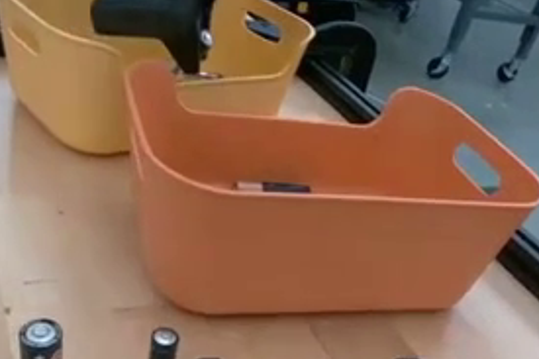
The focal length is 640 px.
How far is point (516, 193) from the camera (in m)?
0.33
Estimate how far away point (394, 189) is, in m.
0.42
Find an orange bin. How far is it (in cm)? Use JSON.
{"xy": [326, 201], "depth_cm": 26.3}
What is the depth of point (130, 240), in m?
0.35
